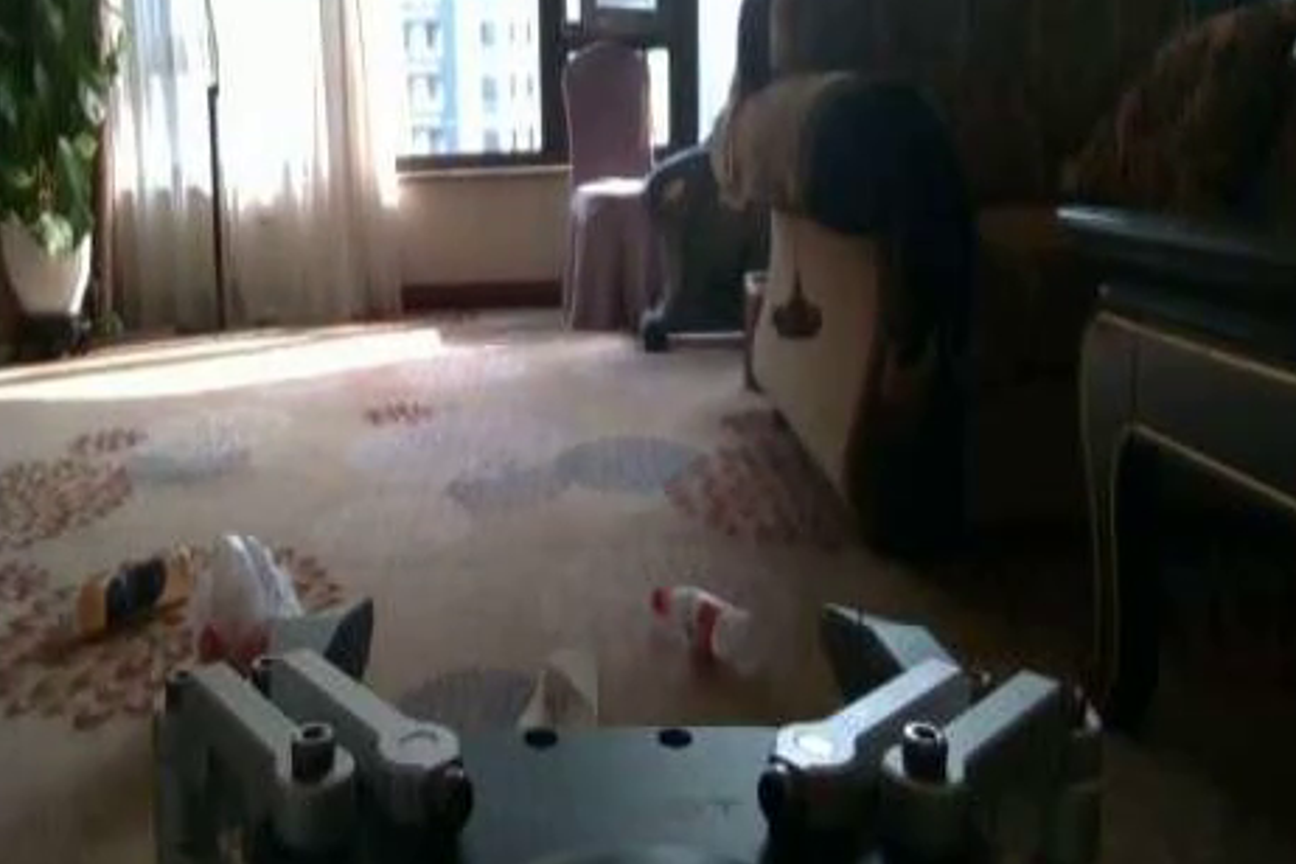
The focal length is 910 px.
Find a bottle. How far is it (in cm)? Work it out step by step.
Pixel: (719, 632)
Opposite edges: (651, 600), (757, 652)
Size in pixels = √((757 − 651)² + (652 − 600)²) = 118 px
Physical size ≈ 18.3 cm
Depth = focal length × physical size ÷ size in pixels = 910 × 18.3 ÷ 118 = 141.1 cm
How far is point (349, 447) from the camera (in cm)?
236.1
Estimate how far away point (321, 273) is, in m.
4.033
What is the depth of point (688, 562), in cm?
165.6
